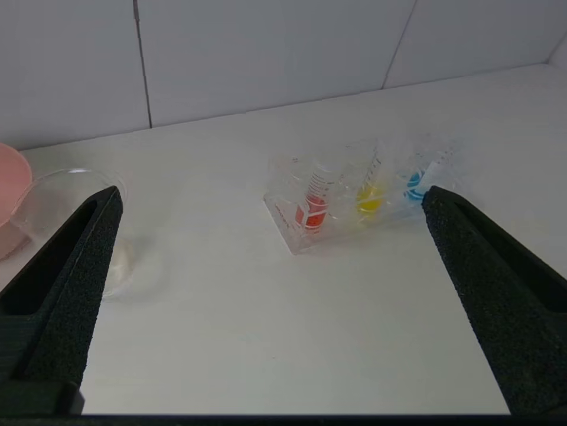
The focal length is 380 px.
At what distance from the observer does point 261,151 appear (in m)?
0.530

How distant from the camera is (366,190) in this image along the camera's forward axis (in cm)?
43.3

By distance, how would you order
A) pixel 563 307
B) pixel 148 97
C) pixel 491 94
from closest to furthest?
pixel 563 307, pixel 148 97, pixel 491 94

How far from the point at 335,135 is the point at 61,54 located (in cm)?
37.3

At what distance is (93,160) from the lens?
0.473 metres

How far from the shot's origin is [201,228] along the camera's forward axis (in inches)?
17.14

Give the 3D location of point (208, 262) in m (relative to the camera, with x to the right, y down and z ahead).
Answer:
(-0.082, 0.054, 0.410)

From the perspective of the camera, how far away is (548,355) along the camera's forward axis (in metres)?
0.074

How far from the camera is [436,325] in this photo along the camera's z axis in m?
0.405

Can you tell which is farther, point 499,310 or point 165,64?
point 165,64

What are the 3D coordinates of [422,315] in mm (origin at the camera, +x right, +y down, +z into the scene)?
(142, 105, 409)

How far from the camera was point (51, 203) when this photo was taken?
0.322m

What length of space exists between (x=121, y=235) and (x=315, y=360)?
24.5 centimetres

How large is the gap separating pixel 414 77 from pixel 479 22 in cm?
12.6

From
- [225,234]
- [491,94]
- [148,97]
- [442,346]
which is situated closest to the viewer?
[442,346]

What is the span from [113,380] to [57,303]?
0.299 metres

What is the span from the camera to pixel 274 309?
387 millimetres

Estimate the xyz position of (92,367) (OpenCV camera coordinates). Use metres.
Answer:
(-0.170, 0.138, 0.323)

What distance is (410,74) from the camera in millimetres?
678

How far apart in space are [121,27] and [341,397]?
446 millimetres

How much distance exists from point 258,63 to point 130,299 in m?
0.355

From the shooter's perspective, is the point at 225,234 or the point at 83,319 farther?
the point at 225,234

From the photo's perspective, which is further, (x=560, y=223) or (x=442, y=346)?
(x=560, y=223)
